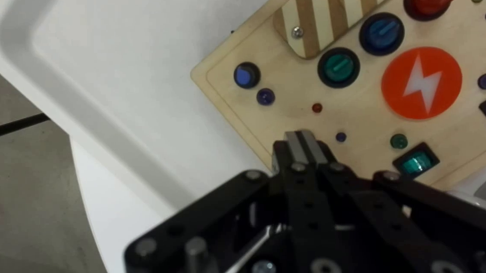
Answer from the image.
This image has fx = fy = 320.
**If you put the orange disc next to the green knob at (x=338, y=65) on a table, which would be longer?
(1) the green knob
(2) the orange disc**
(2) the orange disc

**Horizontally in the photo, is the path from the orange disc to the green knob to the right or to the left?
(1) left
(2) right**
(1) left

